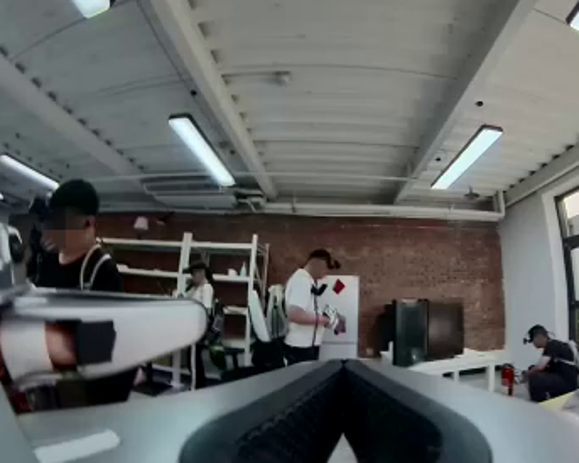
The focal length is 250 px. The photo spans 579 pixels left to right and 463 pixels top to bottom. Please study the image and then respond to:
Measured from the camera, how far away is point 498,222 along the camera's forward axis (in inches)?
129.06

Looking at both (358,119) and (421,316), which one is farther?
(358,119)

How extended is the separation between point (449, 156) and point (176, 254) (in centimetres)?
401.0

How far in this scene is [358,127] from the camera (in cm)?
226.0

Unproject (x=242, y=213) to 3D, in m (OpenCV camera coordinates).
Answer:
(-0.755, -0.282, 4.106)

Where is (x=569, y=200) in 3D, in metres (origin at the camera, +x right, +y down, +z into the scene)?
(3.573, -0.450, 2.045)

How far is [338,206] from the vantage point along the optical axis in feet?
11.027

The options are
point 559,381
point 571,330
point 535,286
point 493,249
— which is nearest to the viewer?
point 559,381

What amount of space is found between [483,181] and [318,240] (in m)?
2.594

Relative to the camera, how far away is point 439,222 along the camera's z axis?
11.526 feet

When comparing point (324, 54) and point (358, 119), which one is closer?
point (324, 54)

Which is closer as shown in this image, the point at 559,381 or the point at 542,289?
the point at 559,381

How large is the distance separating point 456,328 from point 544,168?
254.8 centimetres

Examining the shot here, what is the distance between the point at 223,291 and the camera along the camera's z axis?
346.9 centimetres

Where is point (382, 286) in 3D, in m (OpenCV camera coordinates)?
(1.326, 0.805, 3.449)

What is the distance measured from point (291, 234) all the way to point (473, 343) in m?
3.292

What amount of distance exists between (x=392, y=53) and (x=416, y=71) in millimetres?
251

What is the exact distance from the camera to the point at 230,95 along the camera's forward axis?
2014mm

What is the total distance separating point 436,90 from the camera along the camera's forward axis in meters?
1.621

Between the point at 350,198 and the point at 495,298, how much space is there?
2.851 metres

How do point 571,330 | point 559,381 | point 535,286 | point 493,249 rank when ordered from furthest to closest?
point 493,249 > point 535,286 > point 571,330 > point 559,381

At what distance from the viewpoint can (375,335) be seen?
3305mm

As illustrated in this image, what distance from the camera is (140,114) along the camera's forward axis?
88.68 inches
